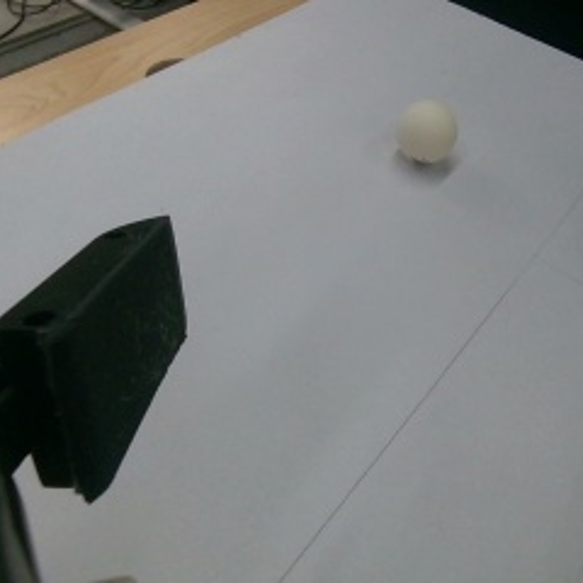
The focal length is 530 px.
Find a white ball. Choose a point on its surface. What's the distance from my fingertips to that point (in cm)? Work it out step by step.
Where the fingertips would meet: at (386, 268), depth ≈ 10.8 cm
White ball: at (426, 132), depth ≈ 32.9 cm
Forward = object depth - fingertip depth = 32.9 - 10.8 = 22.1 cm
Right of the fingertips ≈ 3.4 cm
Down from the fingertips ≈ -9.5 cm
Straight-line distance = √(forward² + right² + down²) = √(22.1² + 3.4² + (-9.5)²) = 24.3 cm
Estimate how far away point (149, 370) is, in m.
0.09
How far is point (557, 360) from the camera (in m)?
0.27
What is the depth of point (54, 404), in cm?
6.7
